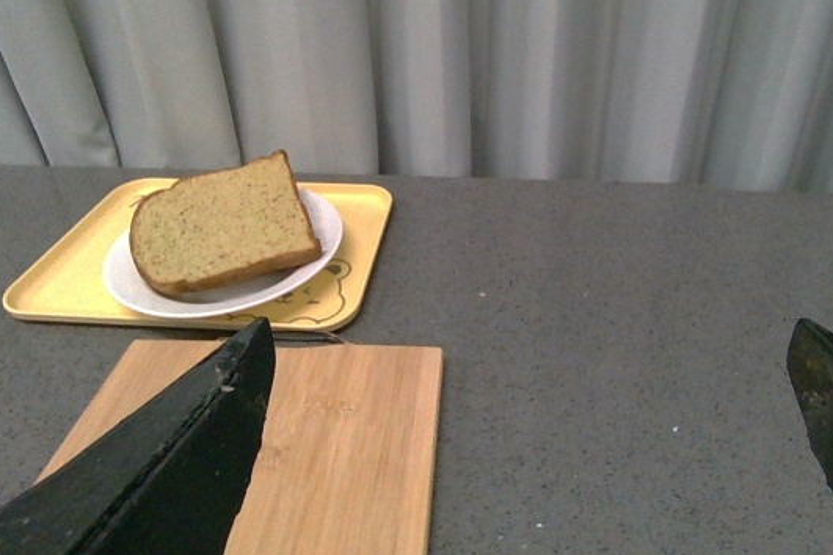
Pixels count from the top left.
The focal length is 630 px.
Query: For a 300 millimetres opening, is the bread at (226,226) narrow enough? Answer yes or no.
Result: Yes
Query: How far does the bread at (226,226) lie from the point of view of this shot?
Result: I'd say 20.9 inches.
